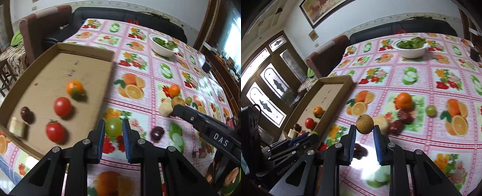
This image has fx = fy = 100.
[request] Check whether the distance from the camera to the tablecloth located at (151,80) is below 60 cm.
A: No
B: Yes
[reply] B
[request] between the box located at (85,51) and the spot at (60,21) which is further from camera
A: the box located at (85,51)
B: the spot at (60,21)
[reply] B
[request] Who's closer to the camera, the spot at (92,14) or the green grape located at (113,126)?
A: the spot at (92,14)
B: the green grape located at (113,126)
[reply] B
